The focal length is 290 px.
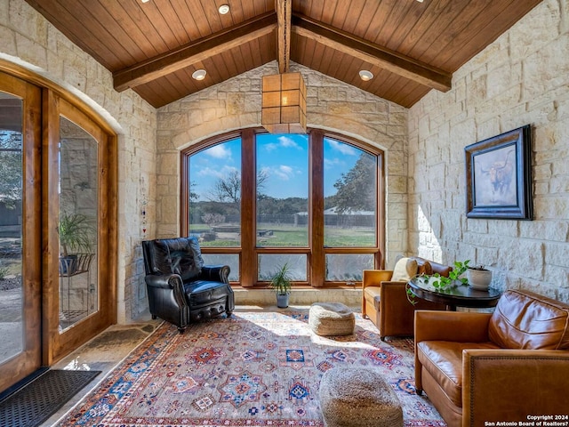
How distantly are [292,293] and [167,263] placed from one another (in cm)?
187

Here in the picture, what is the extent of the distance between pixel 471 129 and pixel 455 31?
972 millimetres

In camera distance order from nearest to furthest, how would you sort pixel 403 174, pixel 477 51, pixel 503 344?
1. pixel 503 344
2. pixel 477 51
3. pixel 403 174

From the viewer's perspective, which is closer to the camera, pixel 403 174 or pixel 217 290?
pixel 217 290

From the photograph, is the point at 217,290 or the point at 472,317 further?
the point at 217,290

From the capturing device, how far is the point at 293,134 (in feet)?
15.4

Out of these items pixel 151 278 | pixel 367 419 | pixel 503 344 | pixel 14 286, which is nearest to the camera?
pixel 367 419

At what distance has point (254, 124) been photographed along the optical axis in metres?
4.51

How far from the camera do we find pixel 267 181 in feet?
15.4

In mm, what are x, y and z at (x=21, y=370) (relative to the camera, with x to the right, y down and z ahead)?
(-2169, 1296, 2430)

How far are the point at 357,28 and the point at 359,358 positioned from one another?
3493 mm

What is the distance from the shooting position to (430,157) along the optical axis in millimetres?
3975

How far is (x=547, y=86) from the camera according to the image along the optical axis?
227cm

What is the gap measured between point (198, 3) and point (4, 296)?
121 inches

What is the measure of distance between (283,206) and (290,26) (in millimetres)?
2439

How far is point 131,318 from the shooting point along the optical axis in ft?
12.4

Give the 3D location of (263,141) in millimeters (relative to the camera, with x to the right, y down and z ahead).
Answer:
(-333, -1142, 4695)

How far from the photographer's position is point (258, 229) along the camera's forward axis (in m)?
4.69

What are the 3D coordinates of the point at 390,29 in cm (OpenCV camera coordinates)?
(113, -196, 314)

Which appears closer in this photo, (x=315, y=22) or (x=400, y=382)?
(x=400, y=382)

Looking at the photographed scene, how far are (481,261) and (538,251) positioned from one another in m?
0.69

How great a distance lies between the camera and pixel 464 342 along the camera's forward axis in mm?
2170

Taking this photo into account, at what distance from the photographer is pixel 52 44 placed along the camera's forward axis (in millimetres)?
2555
